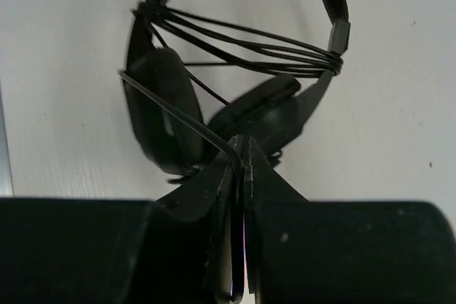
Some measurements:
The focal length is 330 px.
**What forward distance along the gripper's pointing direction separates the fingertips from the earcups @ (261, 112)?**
5.3 cm

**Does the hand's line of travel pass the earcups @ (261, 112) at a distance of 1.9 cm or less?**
no

